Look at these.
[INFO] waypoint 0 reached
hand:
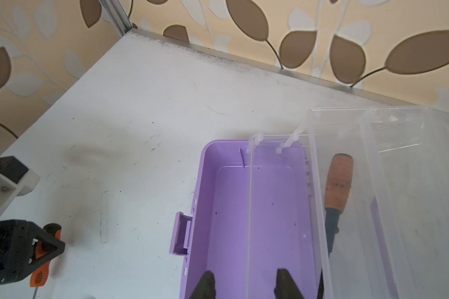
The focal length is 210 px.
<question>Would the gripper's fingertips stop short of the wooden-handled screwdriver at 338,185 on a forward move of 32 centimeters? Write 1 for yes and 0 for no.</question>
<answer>0</answer>
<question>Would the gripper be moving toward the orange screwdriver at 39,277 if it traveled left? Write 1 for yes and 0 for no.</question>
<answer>1</answer>
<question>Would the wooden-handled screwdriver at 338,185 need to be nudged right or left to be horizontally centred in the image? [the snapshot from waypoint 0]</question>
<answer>left</answer>
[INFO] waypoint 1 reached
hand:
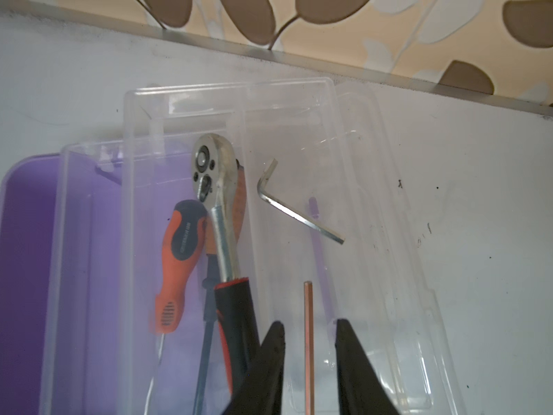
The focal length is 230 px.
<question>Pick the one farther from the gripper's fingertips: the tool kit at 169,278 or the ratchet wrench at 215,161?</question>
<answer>tool kit</answer>
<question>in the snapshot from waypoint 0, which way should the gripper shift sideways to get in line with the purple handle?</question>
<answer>left</answer>
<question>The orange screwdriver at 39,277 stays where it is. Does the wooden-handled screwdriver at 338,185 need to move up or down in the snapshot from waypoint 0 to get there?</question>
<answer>down</answer>
